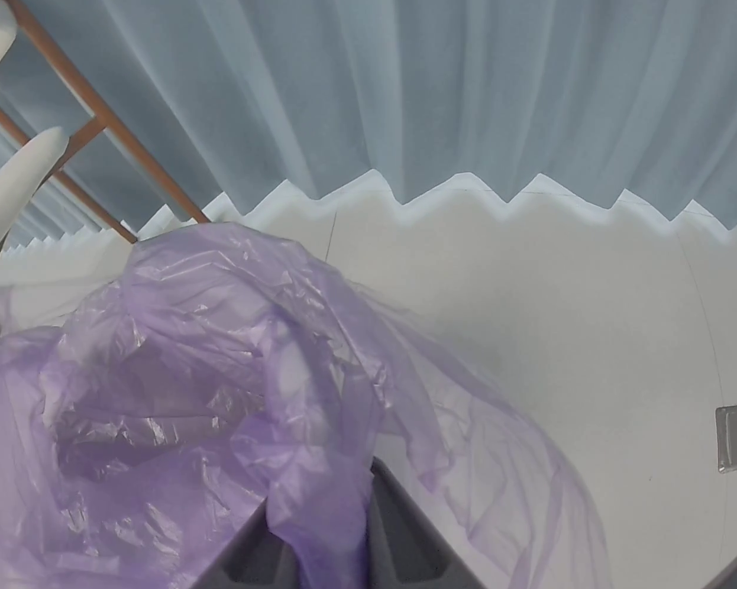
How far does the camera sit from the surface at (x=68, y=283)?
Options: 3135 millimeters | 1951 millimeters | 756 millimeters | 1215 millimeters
756 millimeters
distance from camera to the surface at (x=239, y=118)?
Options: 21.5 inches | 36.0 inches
21.5 inches
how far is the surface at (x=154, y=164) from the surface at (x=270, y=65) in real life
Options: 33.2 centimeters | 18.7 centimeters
33.2 centimeters
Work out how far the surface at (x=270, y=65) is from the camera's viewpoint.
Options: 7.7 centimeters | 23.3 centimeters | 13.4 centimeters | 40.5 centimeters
40.5 centimeters
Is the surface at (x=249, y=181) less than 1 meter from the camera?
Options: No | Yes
Yes
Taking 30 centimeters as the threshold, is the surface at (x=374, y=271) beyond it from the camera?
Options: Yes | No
Yes
